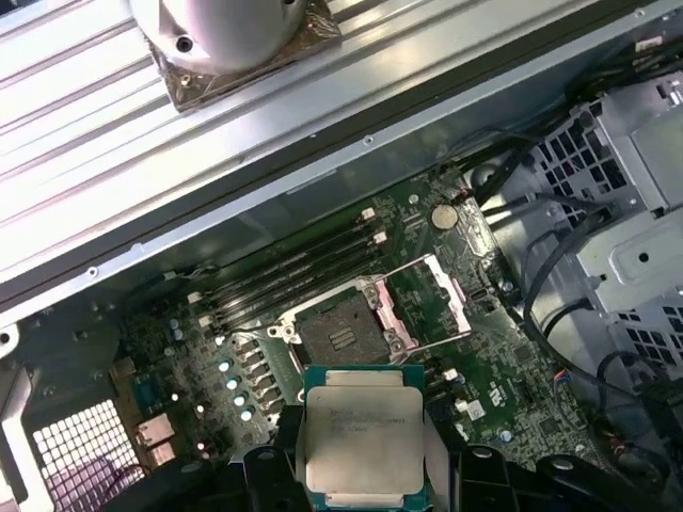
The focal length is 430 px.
[INFO] deeper object, the cpu cover at <458, 309> vs the spot at <225, 97>: the spot at <225, 97>
[INFO] estimated depth of the spot at <19, 60>: 0.379 m
[INFO] which nearer the spot at <227, 444> vs the spot at <601, 289>: the spot at <601, 289>
[INFO] the spot at <143, 451> z-depth: 0.301 m
[INFO] the spot at <275, 280> depth: 0.335 m
[INFO] viewer distance to the spot at <600, 399>: 0.325 m
